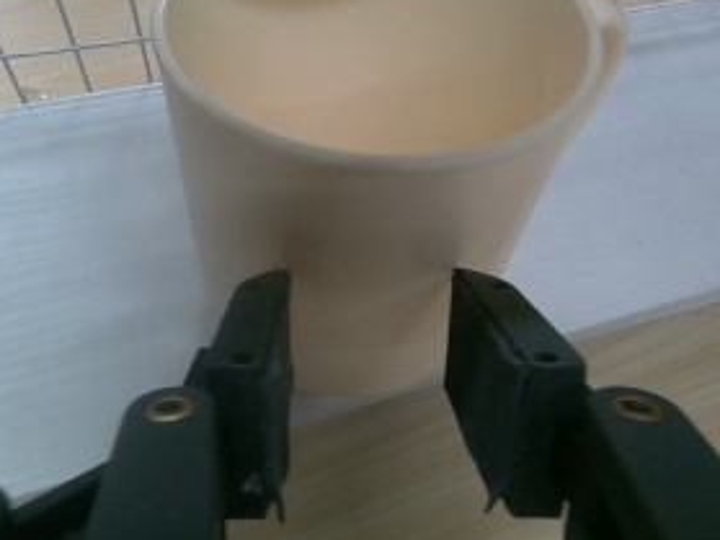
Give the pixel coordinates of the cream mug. (378,166)
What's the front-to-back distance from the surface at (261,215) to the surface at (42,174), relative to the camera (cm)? 10.0 cm
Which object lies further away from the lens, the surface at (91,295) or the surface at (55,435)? the surface at (91,295)
